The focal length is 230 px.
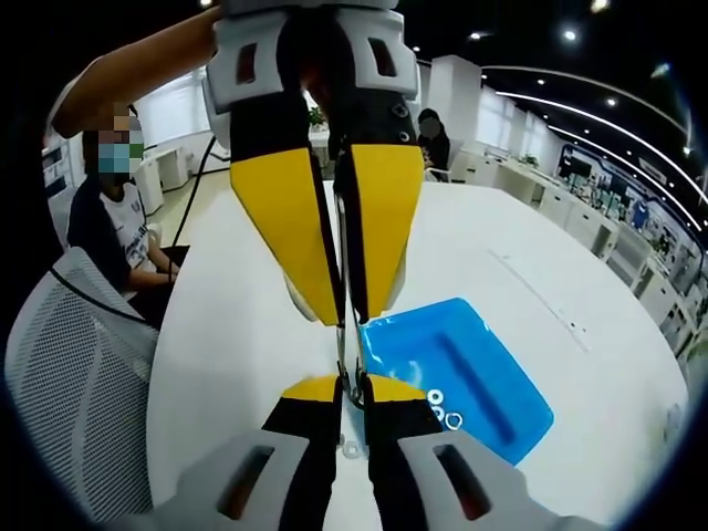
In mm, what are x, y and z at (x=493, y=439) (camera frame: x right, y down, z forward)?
(127, 156, 146)

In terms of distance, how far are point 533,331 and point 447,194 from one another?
22.03 inches

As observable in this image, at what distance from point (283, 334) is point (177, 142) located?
15.735 feet

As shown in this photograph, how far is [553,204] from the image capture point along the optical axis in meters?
1.72

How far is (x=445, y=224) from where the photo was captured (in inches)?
19.74

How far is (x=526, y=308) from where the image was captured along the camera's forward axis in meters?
0.29

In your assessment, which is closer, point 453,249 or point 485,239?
point 453,249

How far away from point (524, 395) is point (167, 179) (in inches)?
181.04

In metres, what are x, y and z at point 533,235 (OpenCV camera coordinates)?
(0.516, -0.105, 0.535)

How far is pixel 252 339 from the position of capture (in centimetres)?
22.7

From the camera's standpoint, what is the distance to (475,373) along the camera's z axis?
0.20 m

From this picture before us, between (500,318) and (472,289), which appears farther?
(472,289)

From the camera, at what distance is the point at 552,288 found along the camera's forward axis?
34.1 centimetres

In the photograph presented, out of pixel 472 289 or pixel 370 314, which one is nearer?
pixel 370 314

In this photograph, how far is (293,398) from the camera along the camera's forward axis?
0.256 ft

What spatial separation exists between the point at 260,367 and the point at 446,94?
447.7 centimetres

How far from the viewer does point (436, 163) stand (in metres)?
2.02
